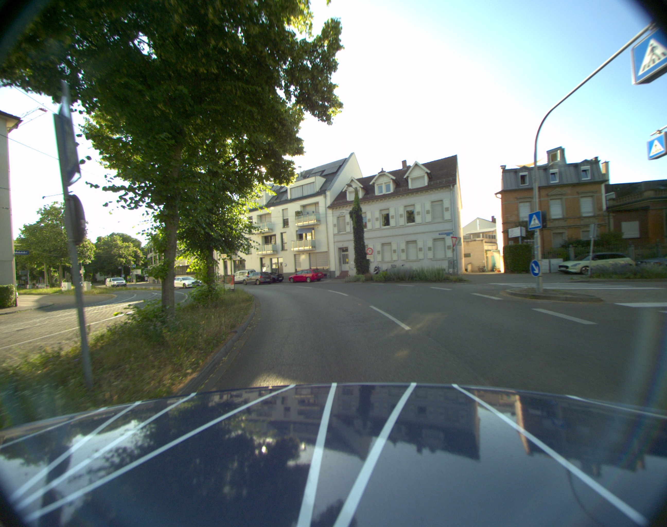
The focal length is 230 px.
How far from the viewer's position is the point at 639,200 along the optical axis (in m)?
21.4

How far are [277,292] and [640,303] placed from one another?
15301 mm

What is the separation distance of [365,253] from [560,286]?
12759 mm

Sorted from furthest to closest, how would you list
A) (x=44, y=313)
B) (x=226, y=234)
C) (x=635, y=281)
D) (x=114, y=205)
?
(x=44, y=313), (x=635, y=281), (x=226, y=234), (x=114, y=205)

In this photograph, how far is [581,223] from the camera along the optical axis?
2194cm

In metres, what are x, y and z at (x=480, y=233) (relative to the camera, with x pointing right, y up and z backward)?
(29.40, 6.54, -47.14)

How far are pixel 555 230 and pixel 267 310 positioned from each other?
2738 cm

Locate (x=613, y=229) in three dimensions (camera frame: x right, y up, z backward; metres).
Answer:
(25.59, 3.32, -21.50)

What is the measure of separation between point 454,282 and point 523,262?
29.7 feet

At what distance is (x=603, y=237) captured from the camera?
20.6 m

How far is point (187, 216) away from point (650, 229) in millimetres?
35535

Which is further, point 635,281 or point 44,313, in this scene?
point 44,313

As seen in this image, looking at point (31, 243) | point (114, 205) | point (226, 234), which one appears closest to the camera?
point (114, 205)

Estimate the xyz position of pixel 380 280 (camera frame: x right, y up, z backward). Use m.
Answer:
(3.53, -1.11, -18.17)

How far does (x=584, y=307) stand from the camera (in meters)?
6.80

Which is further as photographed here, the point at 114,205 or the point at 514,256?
the point at 514,256

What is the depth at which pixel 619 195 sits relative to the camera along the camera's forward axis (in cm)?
2427

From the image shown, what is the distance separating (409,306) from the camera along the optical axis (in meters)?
8.16

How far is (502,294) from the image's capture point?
9.66 m

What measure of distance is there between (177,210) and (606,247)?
107 ft

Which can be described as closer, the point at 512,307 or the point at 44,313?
the point at 512,307

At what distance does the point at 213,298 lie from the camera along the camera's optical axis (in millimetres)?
9582

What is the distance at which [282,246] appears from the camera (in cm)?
3193
